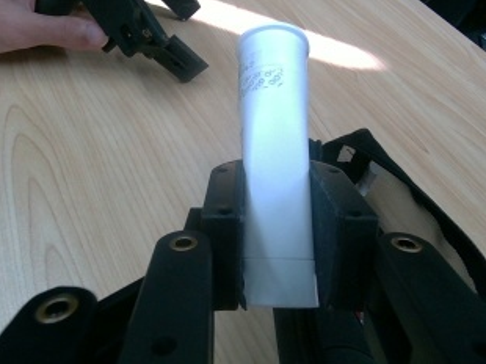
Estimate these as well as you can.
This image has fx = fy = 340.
Along the camera's viewing axis, the white tube at (272, 50) is 12.1 centimetres out.
The white tube at (272, 50) is roughly 1.9 centimetres across.
